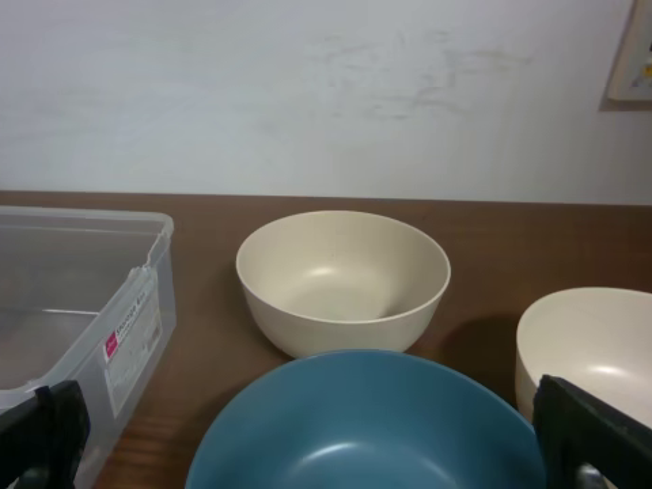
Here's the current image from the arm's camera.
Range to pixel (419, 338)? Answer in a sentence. It's 14.8 inches away.
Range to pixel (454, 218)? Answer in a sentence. It's 23.1 inches away.
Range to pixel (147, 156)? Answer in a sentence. It's 24.0 inches away.
